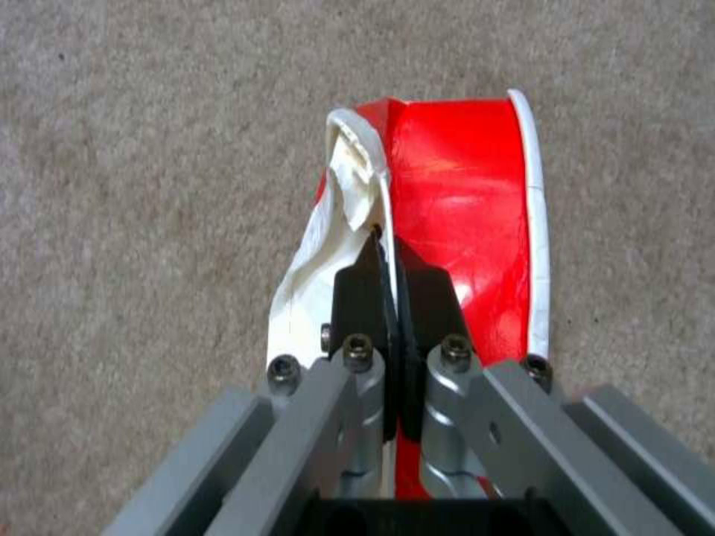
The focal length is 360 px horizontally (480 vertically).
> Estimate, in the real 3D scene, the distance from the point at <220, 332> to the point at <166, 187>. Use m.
0.063
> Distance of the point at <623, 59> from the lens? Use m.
0.164
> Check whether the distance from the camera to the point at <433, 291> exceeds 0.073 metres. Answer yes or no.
yes
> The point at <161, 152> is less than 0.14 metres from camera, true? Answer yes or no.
no
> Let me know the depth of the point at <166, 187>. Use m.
0.178
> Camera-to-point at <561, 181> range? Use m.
0.158
